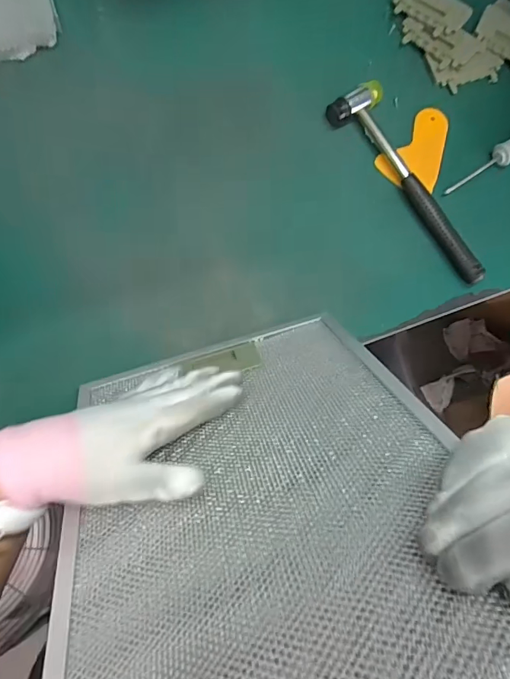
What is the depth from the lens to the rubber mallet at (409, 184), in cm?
47.5
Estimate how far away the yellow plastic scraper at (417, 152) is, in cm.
48.9
